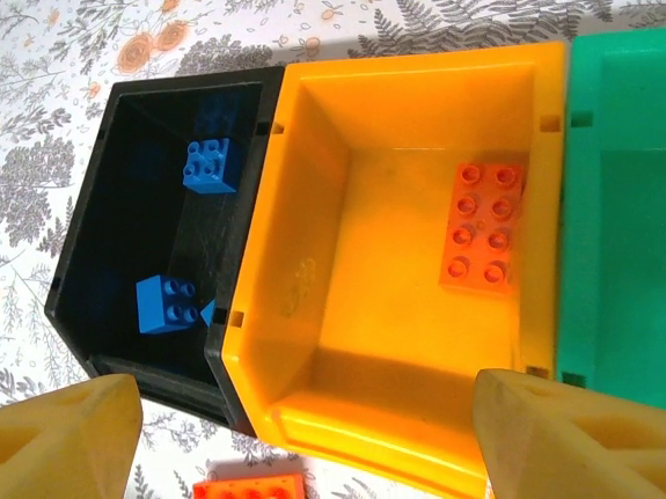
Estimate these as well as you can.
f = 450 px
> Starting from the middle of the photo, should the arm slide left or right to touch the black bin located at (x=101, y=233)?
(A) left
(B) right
A
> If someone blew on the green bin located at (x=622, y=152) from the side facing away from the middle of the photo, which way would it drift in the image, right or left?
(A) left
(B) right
A
